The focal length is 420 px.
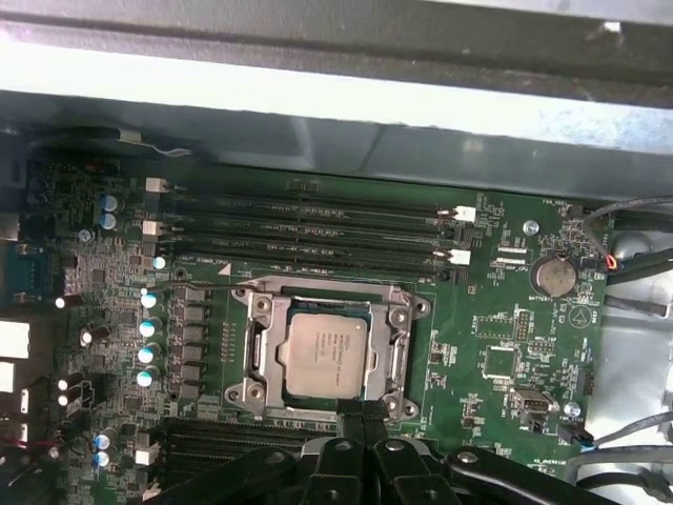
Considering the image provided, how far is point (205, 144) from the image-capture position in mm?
182

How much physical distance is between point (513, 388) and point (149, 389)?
19.8 centimetres

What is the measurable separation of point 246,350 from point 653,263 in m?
0.23

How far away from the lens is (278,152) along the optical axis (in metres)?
0.18

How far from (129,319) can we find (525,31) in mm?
221

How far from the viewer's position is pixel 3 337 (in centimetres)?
19.1

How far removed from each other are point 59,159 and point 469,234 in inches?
8.41

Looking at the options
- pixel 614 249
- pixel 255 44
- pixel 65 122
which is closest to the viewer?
pixel 255 44

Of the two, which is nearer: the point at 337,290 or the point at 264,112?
the point at 264,112

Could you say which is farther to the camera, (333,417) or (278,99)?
(333,417)

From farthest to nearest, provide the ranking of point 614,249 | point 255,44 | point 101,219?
1. point 614,249
2. point 101,219
3. point 255,44

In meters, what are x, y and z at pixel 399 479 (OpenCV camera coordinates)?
(0.015, 0.052, 0.097)

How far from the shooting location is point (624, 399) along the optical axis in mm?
240

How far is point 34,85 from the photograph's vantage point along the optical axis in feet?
0.21

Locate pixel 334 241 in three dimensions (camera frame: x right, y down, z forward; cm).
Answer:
(-0.1, -0.8, 21.7)

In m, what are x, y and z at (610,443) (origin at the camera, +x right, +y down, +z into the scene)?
(0.160, 0.108, 0.240)

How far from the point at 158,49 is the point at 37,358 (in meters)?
0.21

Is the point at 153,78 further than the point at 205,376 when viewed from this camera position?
No

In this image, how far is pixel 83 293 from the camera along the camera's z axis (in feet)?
0.72

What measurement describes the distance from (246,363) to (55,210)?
0.424 ft

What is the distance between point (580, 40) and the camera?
6.3cm

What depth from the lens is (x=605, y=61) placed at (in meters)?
0.06

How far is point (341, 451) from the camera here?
4.37 inches
